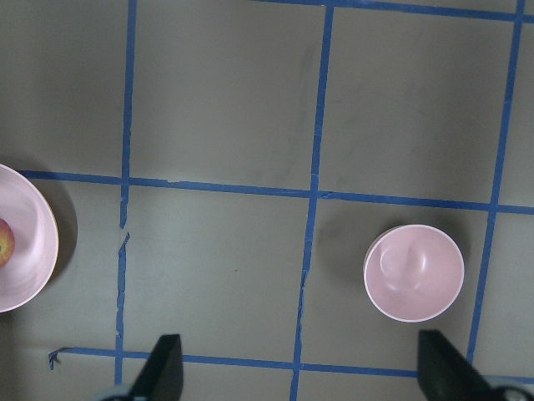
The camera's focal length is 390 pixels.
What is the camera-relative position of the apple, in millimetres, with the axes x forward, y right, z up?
(475, -322, -40)
